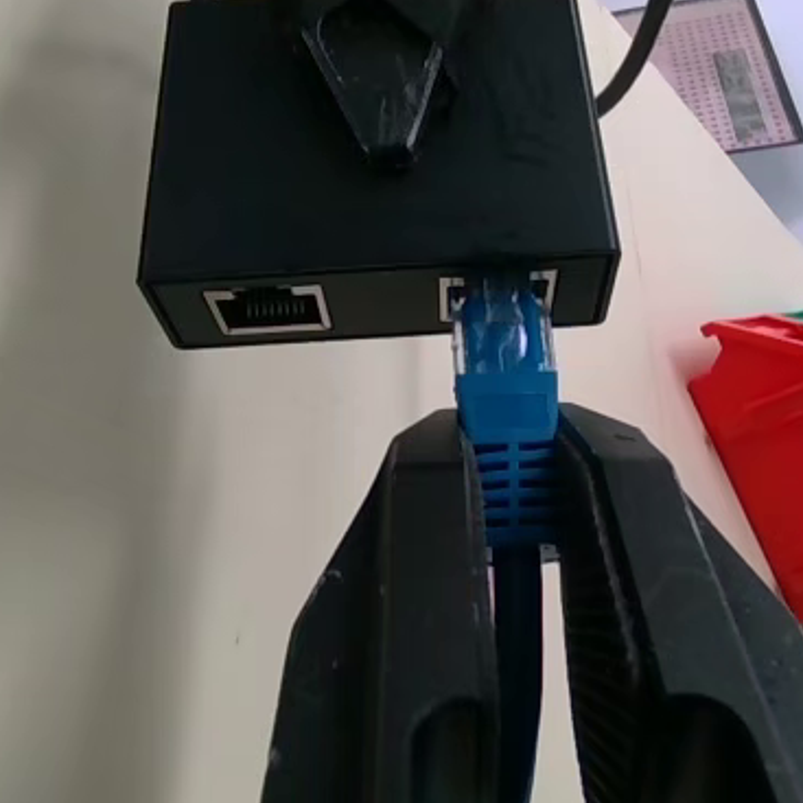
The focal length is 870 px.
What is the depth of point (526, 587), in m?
0.091
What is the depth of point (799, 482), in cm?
45.4
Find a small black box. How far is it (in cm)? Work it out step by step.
Position in the image: (278, 237)
Edges: (152, 176), (599, 149)
Apparent span = √((599 - 152)² + (176 - 149)²) = 448 px
Actual span ≈ 5.7 cm
Distance from the camera = focal length · actual span / apparent span = 870 · 5.7 / 448 = 11.1 cm
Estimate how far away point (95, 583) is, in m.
0.171
